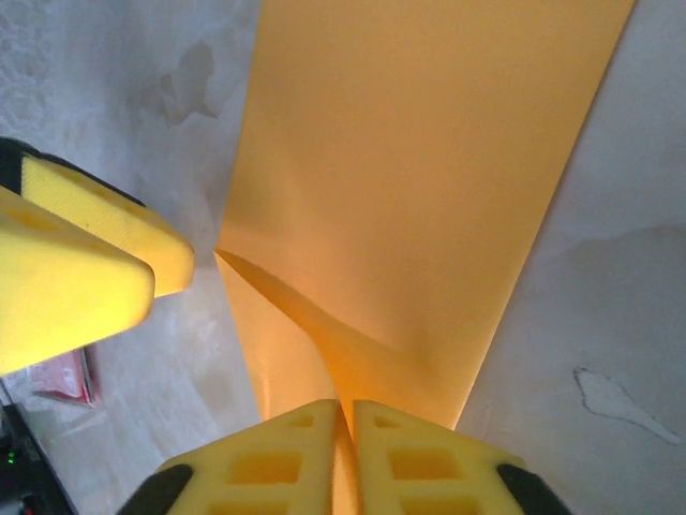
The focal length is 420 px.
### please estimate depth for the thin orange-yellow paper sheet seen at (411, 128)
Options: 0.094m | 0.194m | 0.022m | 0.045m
0.094m

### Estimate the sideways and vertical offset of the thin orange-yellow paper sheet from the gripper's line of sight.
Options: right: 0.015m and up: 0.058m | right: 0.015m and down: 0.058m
right: 0.015m and up: 0.058m

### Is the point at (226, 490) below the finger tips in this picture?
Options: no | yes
yes

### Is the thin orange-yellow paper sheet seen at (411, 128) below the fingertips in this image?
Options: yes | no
no

